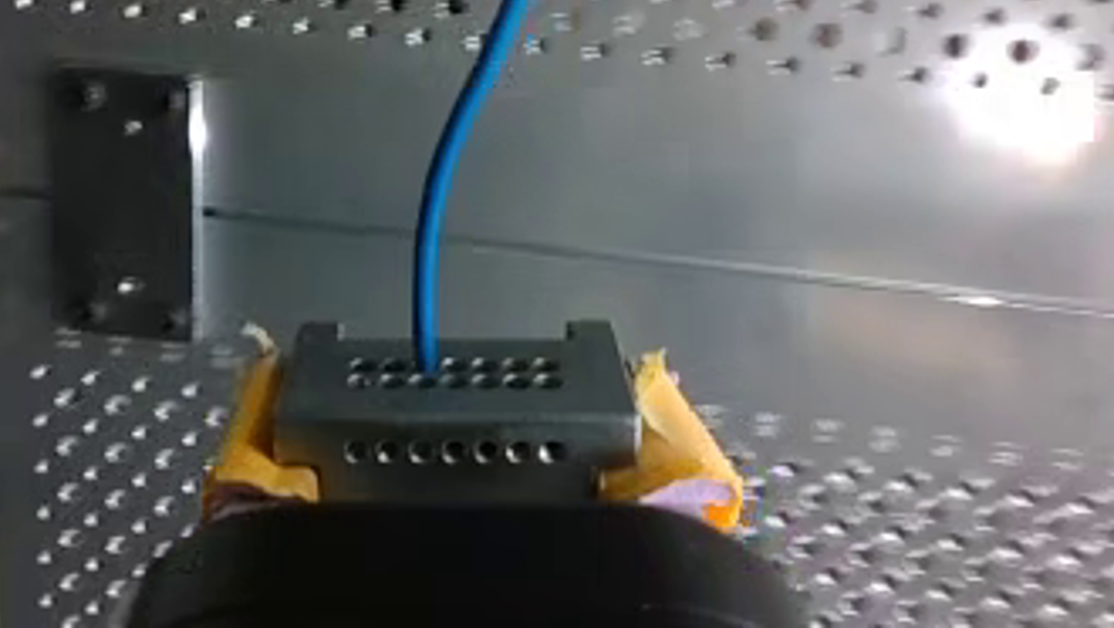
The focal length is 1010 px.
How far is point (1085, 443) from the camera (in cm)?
34.6
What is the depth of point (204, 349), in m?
0.38
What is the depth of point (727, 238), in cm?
34.7
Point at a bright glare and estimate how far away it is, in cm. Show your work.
Location: (1021, 96)
Opposite edges: (957, 64), (1098, 120)
Apparent span = sqrt((1098 - 957)^2 + (120 - 64)^2) = 152 px
Real span: about 4.8 cm
Distance = focal length * real span / apparent span = 1010 * 4.8 / 152 = 31.9 cm
